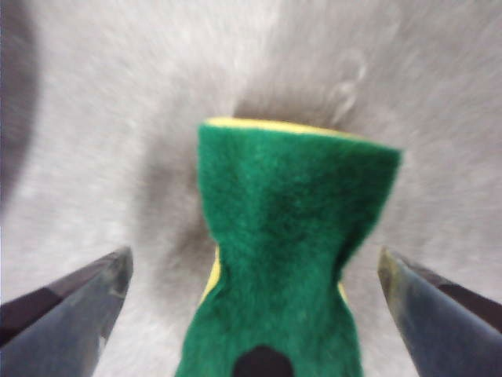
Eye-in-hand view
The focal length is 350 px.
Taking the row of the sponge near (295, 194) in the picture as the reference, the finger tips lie below it.
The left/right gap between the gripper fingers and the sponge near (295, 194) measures 0.012 metres right.
